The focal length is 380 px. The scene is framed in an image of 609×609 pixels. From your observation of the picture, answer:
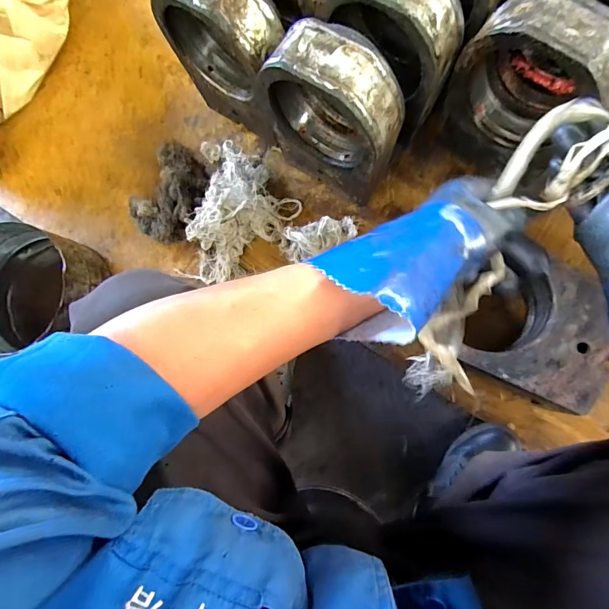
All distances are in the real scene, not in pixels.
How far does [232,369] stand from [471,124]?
674 millimetres

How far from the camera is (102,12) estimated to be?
94.0 centimetres

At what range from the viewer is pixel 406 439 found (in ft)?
2.41

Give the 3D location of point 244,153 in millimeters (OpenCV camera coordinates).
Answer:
(-134, -338, 844)

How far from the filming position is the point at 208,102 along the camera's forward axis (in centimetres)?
86.9

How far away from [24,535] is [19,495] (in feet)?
0.06

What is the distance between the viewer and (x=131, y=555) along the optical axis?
8.19 inches

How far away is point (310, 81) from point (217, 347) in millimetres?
436

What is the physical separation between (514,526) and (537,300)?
449mm

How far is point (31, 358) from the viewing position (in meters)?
0.20

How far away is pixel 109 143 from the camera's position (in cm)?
90.2

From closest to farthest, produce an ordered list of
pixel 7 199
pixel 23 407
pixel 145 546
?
pixel 23 407 < pixel 145 546 < pixel 7 199

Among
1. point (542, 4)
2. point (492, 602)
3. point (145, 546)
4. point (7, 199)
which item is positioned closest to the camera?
point (145, 546)

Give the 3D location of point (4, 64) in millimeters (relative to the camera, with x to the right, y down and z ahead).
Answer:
(-663, -531, 831)

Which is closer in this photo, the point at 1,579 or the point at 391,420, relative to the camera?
the point at 1,579

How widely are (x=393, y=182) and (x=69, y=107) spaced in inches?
31.72

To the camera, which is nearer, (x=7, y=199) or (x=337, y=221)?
(x=337, y=221)

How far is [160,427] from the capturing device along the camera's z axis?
0.24 meters

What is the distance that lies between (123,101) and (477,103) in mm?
788

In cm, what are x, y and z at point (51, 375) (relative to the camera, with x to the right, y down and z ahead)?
(-13.3, 3.7, 19.8)

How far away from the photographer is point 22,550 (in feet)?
0.53

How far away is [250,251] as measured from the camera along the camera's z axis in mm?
820

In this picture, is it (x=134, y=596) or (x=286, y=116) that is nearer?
(x=134, y=596)
